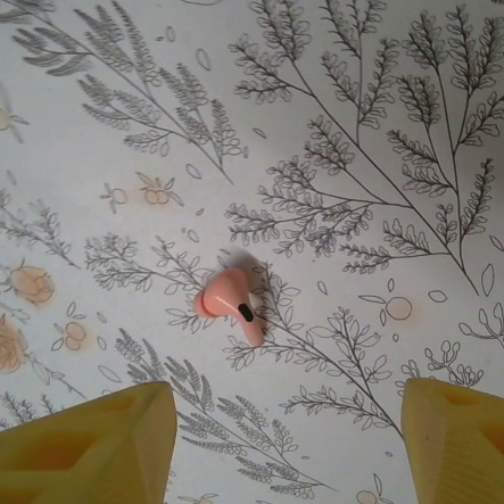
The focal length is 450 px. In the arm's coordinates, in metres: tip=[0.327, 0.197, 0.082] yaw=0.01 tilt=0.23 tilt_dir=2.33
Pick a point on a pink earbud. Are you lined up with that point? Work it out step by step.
Pink earbud: pixel (229, 299)
Where the gripper would land: (315, 278)
Error right in the image ≈ -0.028 m
Error up in the image ≈ -0.004 m
Image right, in the arm's axes = (cos(yaw), sin(yaw)) = (cos(0.01), sin(0.01)) = (1.000, 0.010)
Image up, in the arm's axes = (-sin(yaw), cos(yaw)) = (-0.010, 1.000)
Move = error right * image right + error up * image up = -0.028 * (1.000, 0.010) + (-0.004) * (-0.010, 1.000) = (-0.028, -0.004) m
Target = tip + move = (0.327, 0.197) + (-0.028, -0.004) = (0.299, 0.193) m
Length of the move = sqrt((-0.028)^2 + (-0.004)^2) = 0.028 m
Lined up (within 0.02 m)? 0.028 >= 0.02, so no
